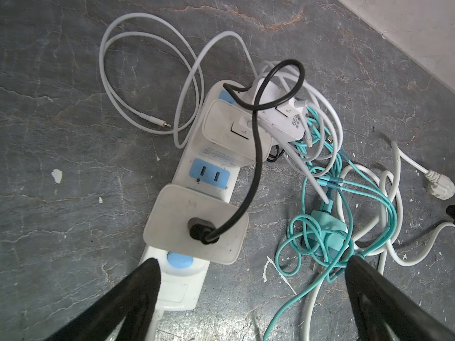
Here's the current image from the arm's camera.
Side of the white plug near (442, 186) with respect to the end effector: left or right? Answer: Right
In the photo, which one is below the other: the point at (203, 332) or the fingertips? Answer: The point at (203, 332)
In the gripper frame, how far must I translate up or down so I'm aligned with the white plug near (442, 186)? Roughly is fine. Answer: Down: 9 centimeters
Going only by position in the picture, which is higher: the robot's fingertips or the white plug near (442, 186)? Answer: The white plug near (442, 186)
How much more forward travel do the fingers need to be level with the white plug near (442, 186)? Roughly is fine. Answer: 20 centimeters
